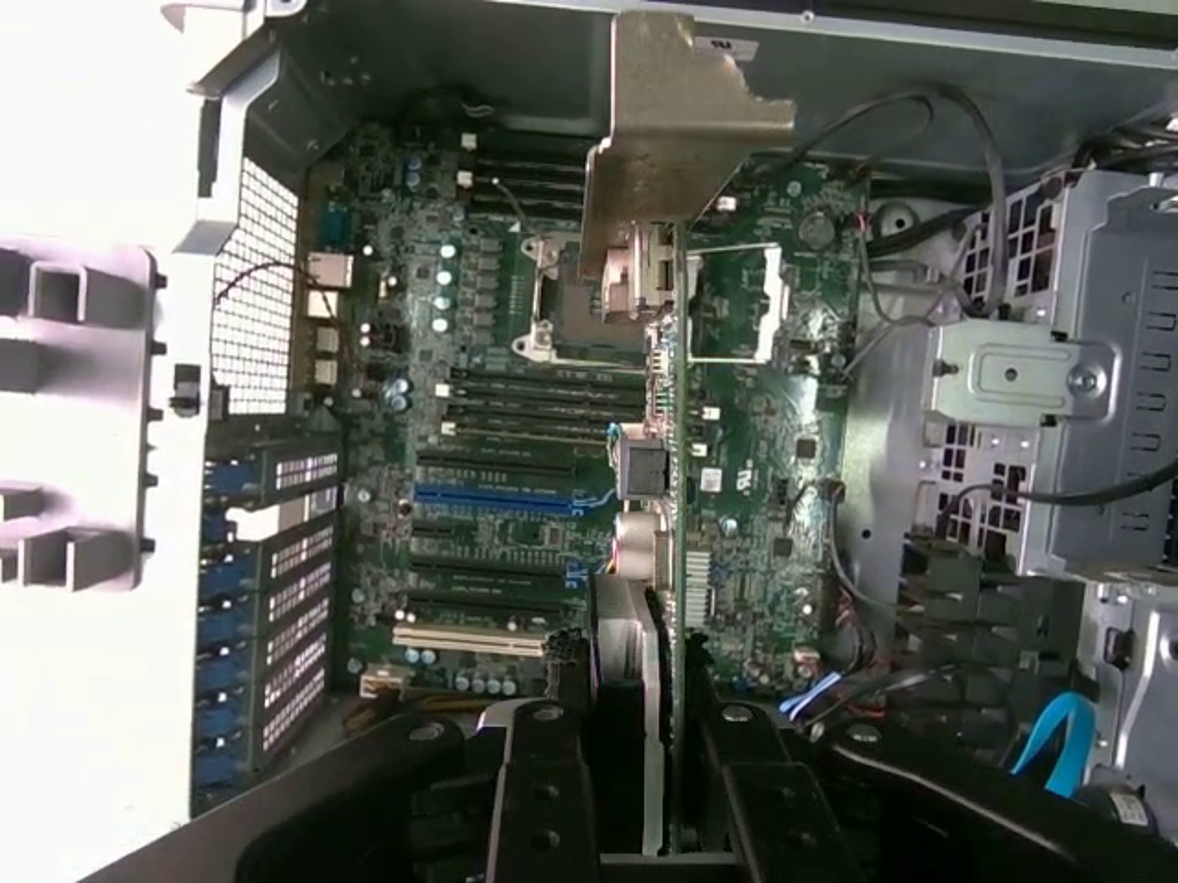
* **the silver bracket at 1000,372 real width (centimetres):** 4.8
* **the silver bracket at 1000,372 major axis length (centimetres):** 8.9
* **closest to lens, the motherboard at 485,385 or the silver bracket at 1000,372:** silver bracket
